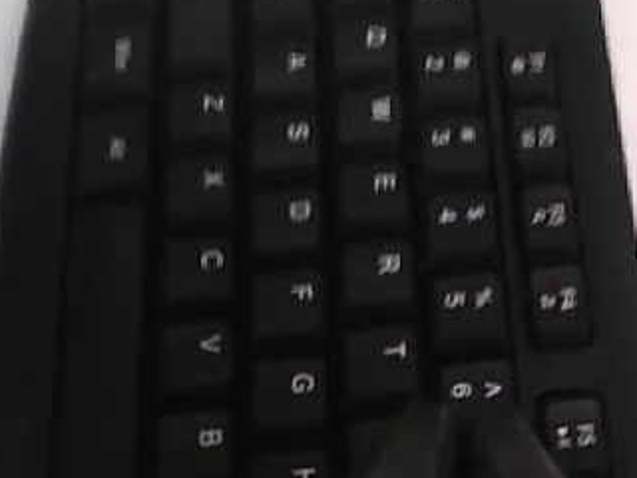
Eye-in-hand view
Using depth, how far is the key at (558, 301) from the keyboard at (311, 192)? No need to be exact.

6 centimetres

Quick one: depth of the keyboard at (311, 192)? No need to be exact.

21 centimetres

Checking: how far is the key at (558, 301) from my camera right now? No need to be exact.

20 centimetres

